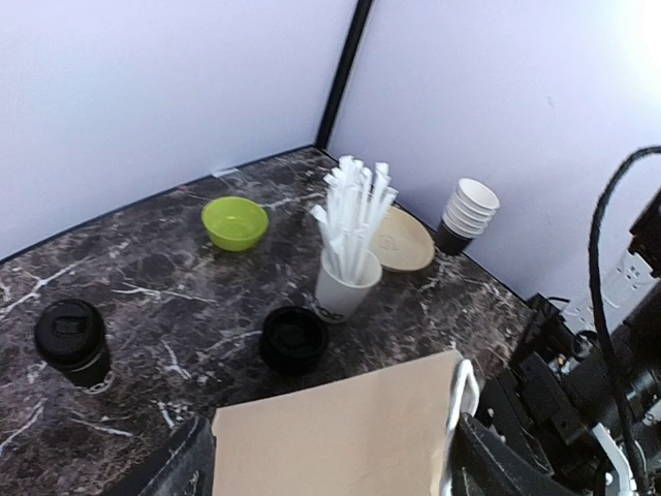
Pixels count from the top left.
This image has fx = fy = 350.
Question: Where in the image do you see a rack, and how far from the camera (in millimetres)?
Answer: not found

Question: The surface at x=154, y=300 is less than 200 millimetres from camera, true?
Answer: no

